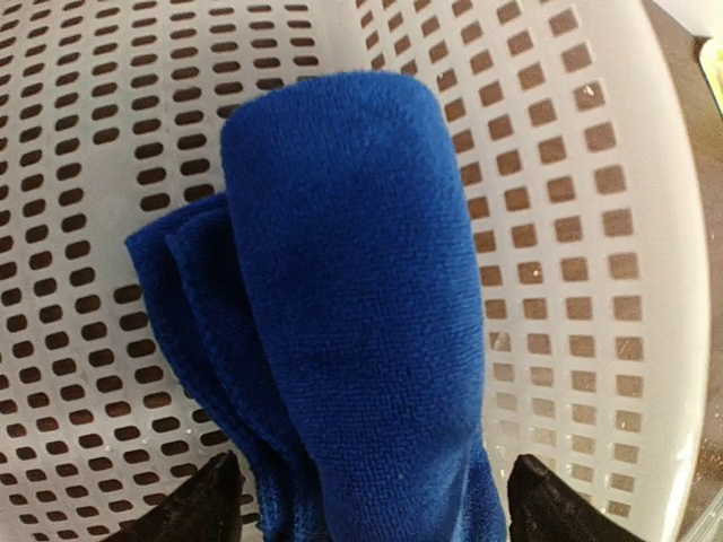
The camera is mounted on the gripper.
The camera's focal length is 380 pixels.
Suppose the planner flips the frame vertically. Which side, left or right, holds the white perforated basket at x=119, y=90?
=> Left.
Turning the picture 90 degrees clockwise into portrait, which half would hold the white perforated basket at x=119, y=90, the top or bottom?
=> Top.
